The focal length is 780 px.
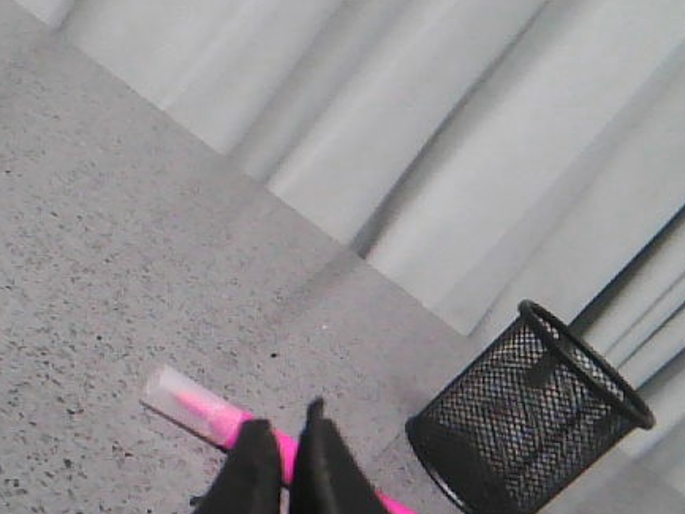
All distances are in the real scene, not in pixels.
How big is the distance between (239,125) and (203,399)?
0.371 m

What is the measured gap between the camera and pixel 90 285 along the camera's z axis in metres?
0.317

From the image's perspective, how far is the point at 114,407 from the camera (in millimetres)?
264

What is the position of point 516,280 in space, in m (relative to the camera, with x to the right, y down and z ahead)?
(0.167, 0.023, 0.764)

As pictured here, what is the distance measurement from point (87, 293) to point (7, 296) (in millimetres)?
43

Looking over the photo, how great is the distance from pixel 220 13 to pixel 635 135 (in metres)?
0.384

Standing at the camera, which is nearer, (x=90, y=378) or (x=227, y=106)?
(x=90, y=378)

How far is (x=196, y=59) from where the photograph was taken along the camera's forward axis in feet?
1.914

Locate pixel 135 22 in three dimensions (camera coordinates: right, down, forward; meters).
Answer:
(-0.159, -0.180, 0.591)

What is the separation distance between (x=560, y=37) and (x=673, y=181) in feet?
0.620

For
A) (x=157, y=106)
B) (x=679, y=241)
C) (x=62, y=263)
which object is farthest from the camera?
(x=679, y=241)

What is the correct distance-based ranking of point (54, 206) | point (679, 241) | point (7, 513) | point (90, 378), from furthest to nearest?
1. point (679, 241)
2. point (54, 206)
3. point (90, 378)
4. point (7, 513)

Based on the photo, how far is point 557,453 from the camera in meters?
0.396

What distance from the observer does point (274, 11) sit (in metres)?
0.572

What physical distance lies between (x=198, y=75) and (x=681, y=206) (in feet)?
1.506

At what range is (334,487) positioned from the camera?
0.297 ft

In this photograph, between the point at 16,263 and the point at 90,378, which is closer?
the point at 90,378

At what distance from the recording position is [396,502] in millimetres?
329

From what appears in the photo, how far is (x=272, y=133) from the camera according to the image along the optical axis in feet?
2.116

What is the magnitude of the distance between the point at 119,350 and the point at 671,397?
69.6 centimetres

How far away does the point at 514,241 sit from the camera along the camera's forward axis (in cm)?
70.6

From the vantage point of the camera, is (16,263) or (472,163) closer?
(16,263)

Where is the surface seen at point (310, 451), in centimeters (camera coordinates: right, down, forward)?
(-0.4, 2.5, 10.0)
